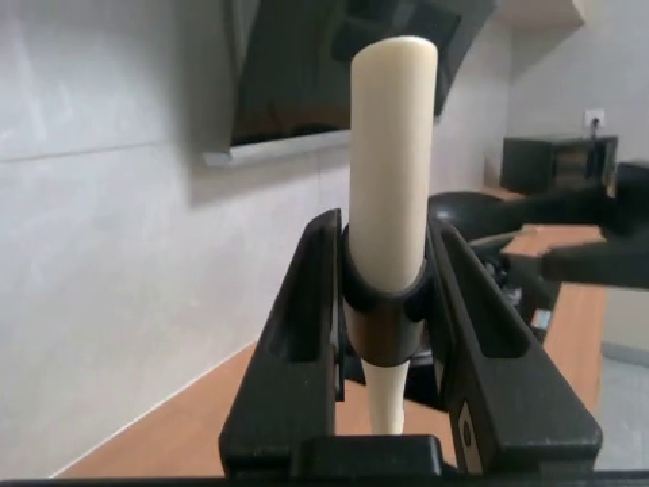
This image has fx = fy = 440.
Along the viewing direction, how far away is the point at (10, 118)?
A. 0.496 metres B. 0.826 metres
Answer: A
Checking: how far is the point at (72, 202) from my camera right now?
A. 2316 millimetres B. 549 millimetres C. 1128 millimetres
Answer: B
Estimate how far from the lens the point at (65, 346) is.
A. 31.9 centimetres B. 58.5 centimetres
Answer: B
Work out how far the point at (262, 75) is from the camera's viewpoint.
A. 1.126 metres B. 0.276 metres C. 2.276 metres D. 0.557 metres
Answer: D
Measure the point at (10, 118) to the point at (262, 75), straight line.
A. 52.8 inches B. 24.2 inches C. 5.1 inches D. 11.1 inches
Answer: D
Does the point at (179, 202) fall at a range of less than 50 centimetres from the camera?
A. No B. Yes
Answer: A
